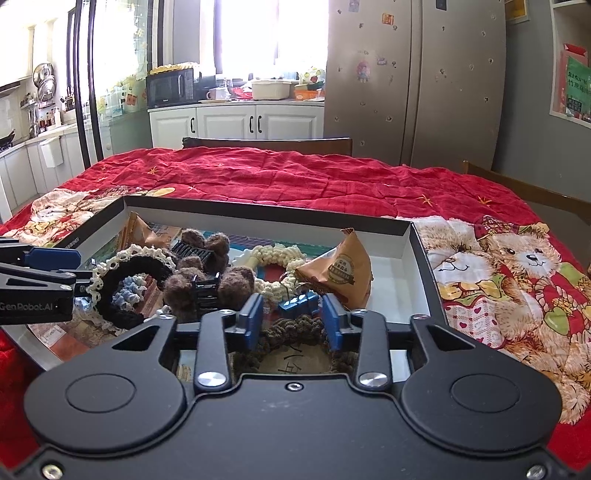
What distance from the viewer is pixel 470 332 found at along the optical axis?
0.546 ft

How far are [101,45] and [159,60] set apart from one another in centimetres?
61.5

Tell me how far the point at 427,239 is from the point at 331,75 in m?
1.121

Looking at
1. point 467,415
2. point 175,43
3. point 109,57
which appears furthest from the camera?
point 175,43

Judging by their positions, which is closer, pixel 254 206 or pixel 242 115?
pixel 254 206

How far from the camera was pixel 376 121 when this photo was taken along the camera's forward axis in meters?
1.185

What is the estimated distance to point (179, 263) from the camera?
0.615 feet

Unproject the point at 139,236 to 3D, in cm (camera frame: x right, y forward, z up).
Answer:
(-13.3, 21.2, -0.4)

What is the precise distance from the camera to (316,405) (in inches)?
1.91

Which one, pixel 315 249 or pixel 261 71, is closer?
pixel 315 249

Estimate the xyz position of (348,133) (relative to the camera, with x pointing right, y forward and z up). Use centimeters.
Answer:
(26.5, 124.8, 47.3)

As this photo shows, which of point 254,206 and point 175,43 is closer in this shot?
point 254,206

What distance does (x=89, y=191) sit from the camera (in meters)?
0.390

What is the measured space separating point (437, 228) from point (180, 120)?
193.1 cm

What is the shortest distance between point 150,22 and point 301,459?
8.621 ft

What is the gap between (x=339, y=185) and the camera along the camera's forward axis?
1.313 feet

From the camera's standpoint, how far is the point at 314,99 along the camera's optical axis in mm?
1616

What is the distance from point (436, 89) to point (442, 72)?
0.305 feet

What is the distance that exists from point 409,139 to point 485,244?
1.076m

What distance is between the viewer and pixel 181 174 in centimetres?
43.8

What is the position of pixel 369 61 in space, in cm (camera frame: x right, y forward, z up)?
(34.8, 104.8, 77.7)

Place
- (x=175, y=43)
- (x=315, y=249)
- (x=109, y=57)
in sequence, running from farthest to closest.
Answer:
1. (x=175, y=43)
2. (x=109, y=57)
3. (x=315, y=249)

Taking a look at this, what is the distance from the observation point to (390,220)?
239 mm
